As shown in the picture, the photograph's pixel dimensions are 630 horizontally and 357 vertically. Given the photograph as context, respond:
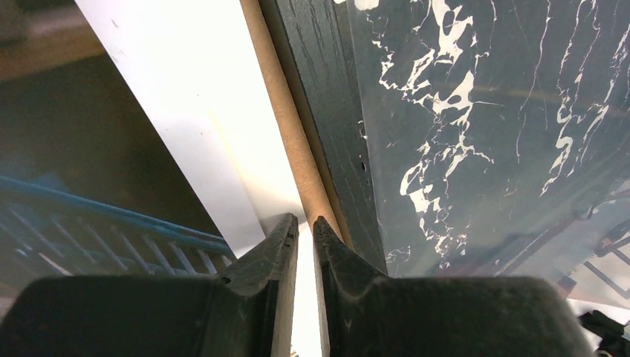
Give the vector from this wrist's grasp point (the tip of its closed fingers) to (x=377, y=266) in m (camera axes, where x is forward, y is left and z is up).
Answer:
(0.049, -0.045, -0.035)

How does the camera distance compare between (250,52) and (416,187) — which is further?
(416,187)

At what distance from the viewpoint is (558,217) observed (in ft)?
1.304

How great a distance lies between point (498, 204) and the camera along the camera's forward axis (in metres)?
0.276

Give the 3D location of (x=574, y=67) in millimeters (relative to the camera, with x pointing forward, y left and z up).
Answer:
(208, -175, 75)

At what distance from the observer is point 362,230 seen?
16.3cm

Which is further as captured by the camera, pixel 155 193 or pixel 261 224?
pixel 261 224

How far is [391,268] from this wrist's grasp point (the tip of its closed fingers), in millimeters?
119

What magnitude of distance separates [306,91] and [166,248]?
0.079 m

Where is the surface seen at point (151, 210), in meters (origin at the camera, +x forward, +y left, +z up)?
(0.110, 0.054, -0.010)

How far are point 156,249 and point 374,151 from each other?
0.104m

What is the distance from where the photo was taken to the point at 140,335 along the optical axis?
0.029m

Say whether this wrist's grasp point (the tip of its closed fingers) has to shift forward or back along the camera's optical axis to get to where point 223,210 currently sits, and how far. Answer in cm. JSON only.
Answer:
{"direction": "back", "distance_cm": 2.3}

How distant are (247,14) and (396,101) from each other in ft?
0.260

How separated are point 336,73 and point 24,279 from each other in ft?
0.397

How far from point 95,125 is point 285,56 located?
0.189 feet

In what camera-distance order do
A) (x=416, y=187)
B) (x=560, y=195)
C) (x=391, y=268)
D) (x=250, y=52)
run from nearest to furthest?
(x=250, y=52) < (x=416, y=187) < (x=391, y=268) < (x=560, y=195)

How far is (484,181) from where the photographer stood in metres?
0.236

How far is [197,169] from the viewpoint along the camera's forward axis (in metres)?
0.110

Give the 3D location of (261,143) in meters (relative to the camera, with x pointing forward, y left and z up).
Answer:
(0.116, 0.017, 0.014)

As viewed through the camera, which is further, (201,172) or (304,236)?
(304,236)

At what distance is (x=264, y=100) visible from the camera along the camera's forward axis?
4.18 inches

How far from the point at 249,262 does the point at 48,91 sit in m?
0.066

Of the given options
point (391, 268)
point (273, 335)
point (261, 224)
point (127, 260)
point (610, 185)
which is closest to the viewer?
point (273, 335)

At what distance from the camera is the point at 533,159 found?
26.0 centimetres

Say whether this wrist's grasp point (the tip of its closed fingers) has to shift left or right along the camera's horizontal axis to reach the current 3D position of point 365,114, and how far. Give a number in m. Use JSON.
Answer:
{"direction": "right", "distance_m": 0.027}

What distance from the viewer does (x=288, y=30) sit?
92 mm
